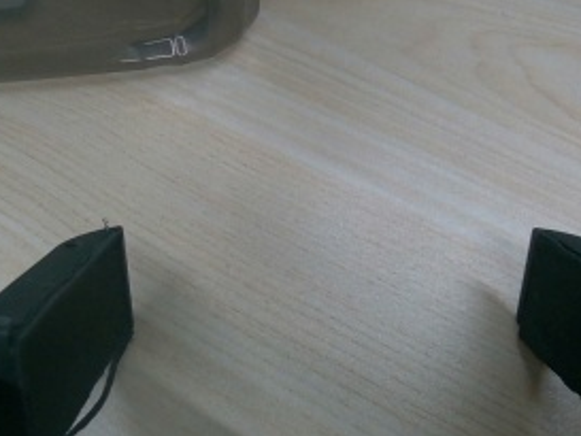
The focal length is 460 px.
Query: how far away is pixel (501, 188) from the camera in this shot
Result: 11.9 cm
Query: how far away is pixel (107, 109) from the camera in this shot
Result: 13.0 cm
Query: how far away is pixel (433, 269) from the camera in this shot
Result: 10.8 cm
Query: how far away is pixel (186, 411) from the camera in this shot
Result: 9.3 cm
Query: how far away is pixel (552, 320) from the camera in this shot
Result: 7.9 cm
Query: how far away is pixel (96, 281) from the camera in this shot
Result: 7.3 cm
